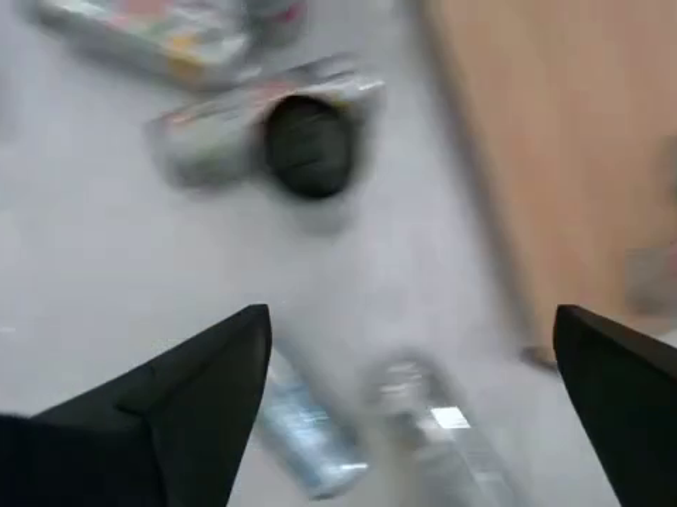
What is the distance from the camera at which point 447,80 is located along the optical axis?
38.2 centimetres

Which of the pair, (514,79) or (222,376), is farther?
(514,79)

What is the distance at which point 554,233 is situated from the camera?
1.078 feet

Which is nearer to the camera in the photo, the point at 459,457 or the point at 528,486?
the point at 459,457

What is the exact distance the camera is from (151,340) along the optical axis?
37.0cm

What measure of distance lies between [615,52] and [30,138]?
0.467 metres

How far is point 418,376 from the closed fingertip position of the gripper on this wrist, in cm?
24.4

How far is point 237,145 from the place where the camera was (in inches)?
12.66

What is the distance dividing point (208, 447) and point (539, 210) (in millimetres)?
313

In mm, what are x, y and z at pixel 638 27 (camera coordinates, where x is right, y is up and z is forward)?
(235, 178, 338)

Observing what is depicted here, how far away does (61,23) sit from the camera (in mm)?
340

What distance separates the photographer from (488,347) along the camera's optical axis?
14.41 inches

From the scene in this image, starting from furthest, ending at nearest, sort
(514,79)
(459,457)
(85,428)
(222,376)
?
1. (514,79)
2. (459,457)
3. (222,376)
4. (85,428)

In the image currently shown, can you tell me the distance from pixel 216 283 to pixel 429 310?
172 millimetres

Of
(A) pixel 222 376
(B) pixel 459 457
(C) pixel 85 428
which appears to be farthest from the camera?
(B) pixel 459 457

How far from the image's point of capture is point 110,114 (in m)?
0.382

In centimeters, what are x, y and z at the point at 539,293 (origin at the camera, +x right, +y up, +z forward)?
(14.9, -3.0, 32.6)

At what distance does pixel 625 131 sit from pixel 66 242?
1.456ft

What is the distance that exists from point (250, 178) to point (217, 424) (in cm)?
31.6

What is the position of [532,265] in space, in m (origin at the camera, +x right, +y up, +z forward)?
(0.144, -0.009, 0.328)

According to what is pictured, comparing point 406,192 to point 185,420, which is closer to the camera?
point 185,420

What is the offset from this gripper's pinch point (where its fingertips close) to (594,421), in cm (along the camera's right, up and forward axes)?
(3.4, -1.7, -1.8)

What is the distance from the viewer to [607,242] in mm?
327

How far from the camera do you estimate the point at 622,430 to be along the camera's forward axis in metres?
0.081

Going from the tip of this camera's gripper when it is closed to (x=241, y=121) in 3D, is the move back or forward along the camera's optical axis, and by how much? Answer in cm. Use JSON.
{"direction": "forward", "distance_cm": 21.2}

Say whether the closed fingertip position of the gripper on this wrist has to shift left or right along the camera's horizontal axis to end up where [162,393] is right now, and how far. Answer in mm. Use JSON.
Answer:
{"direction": "left", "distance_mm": 43}

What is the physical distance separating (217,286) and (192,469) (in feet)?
1.016
